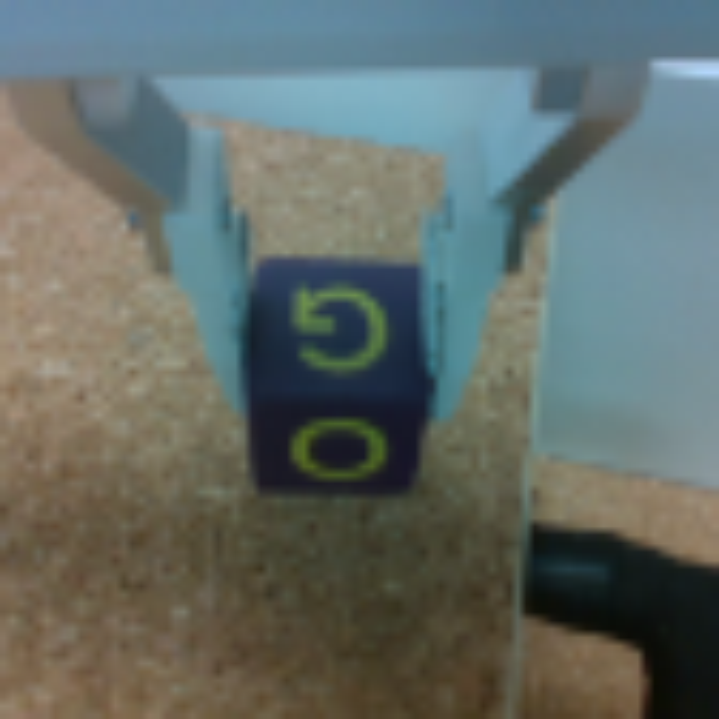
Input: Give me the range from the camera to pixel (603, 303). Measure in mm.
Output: I'd estimate 407 millimetres.
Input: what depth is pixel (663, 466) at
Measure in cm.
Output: Pixel (663, 466) sits about 48.0 centimetres away.
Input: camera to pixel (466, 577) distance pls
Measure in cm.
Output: About 20.8 centimetres from the camera.
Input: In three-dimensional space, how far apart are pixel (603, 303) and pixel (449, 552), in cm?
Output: The distance is about 22.5 centimetres.
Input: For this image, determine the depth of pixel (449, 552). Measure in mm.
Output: Approximately 213 millimetres.
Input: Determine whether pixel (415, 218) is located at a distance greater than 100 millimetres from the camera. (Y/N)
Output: Y
